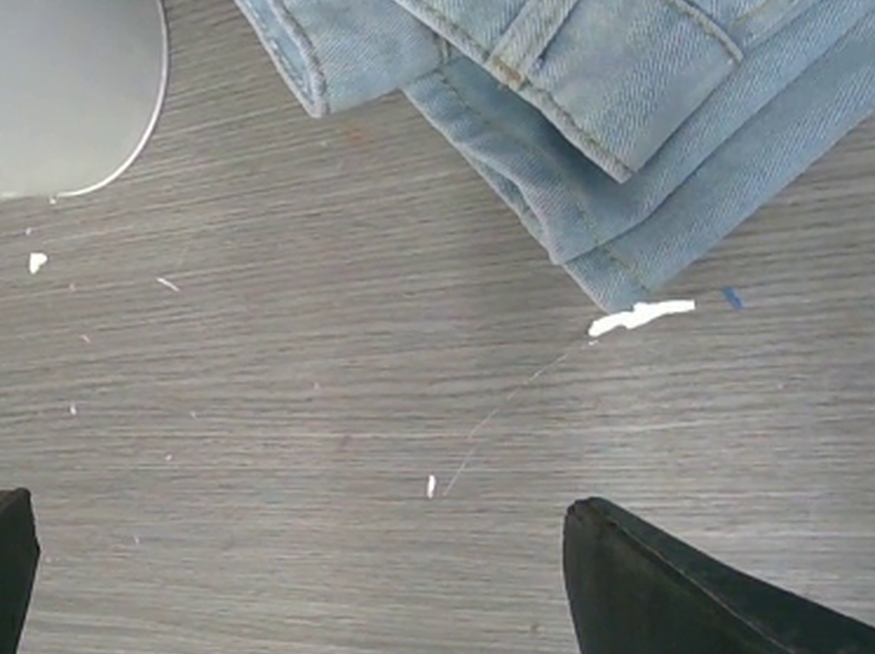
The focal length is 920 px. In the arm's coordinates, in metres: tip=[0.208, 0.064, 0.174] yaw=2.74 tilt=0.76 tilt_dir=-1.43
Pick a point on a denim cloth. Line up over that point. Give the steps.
Denim cloth: at (641, 22)
Going straight down, the gripper lands at: (536, 345)
Gap right in the image ≈ 0.030 m
Gap up in the image ≈ 0.090 m
Image right, in the arm's axes = (cos(yaw), sin(yaw)) = (cos(2.74), sin(2.74)) = (-0.920, 0.391)
Image up, in the arm's axes = (-sin(yaw), cos(yaw)) = (-0.391, -0.920)
Move = gap right · image right + gap up · image up = 0.030 · (-0.920, 0.391) + 0.090 · (-0.391, -0.920) = (-0.063, -0.071) m
Goal = tip + move = (0.208, 0.064) + (-0.063, -0.071) = (0.145, -0.007) m
Distance to move = √((-0.063)² + (-0.071)²) = 0.095 m
Lined up to begin with (within 0.02 m)? 0.095 ≥ 0.02, so no
